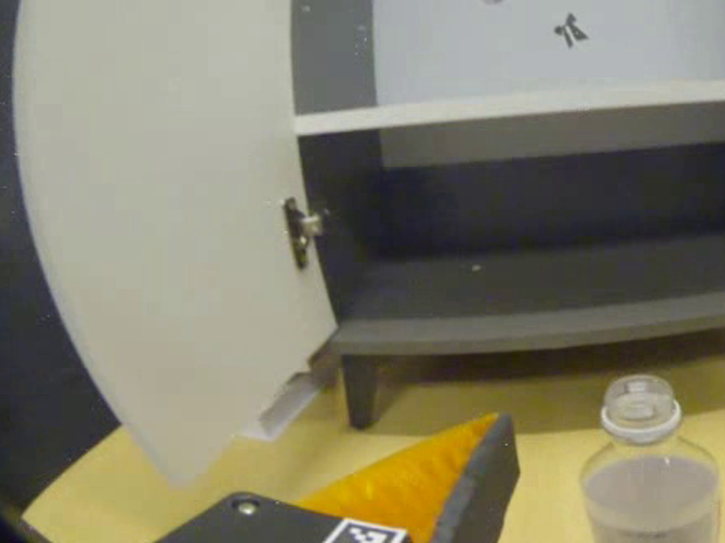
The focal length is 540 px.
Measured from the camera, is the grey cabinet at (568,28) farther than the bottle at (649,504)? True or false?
True.

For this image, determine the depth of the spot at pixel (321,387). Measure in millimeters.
About 615mm.

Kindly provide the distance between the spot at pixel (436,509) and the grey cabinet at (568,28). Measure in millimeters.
About 620mm.

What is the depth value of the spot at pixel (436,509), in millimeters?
About 113mm.

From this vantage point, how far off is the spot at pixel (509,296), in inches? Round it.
About 19in.

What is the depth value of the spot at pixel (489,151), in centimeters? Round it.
About 60cm.

